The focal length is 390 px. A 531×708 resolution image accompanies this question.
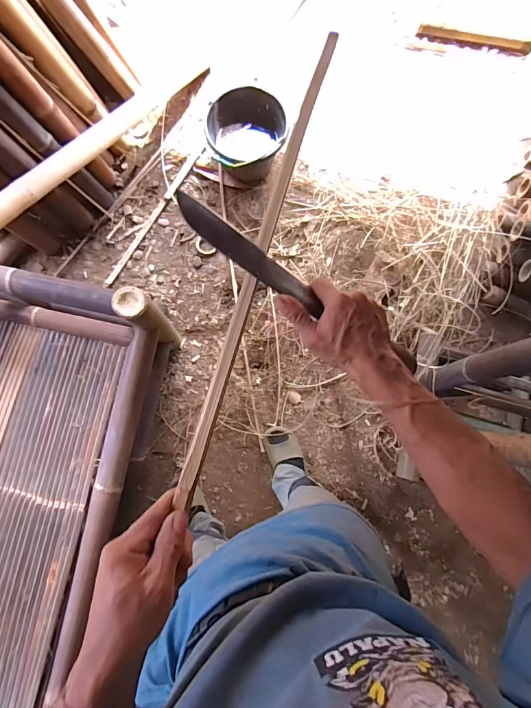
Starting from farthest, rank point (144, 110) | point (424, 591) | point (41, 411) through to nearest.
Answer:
point (144, 110) > point (424, 591) > point (41, 411)

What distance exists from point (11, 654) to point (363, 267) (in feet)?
4.87

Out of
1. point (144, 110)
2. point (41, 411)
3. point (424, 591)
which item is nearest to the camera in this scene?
point (41, 411)

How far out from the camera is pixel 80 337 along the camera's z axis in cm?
106.3

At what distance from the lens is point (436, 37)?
1.53 meters

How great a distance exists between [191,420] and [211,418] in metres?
0.99

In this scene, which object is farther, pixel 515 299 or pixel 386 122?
pixel 386 122

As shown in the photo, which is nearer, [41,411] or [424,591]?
[41,411]

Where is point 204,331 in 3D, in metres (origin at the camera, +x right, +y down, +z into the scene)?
(-0.221, -0.083, 1.404)

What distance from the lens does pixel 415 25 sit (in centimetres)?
151.9

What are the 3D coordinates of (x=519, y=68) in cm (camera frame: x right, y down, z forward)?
(99.5, -111.5, 152.7)

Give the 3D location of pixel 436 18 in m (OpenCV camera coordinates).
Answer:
(0.658, -1.289, 1.501)

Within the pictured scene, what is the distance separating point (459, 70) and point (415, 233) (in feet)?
2.48

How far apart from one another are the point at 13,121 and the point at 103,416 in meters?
0.83

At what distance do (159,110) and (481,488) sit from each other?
162.1 centimetres

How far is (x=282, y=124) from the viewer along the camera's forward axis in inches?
52.15

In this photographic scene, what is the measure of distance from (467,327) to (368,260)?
1.336 feet

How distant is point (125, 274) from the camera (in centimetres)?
138.7

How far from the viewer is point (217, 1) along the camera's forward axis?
156.0 cm

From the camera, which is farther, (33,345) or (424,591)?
(424,591)

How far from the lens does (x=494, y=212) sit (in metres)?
1.33

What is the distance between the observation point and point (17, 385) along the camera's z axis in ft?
3.42

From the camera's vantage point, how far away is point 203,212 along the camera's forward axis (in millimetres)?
390
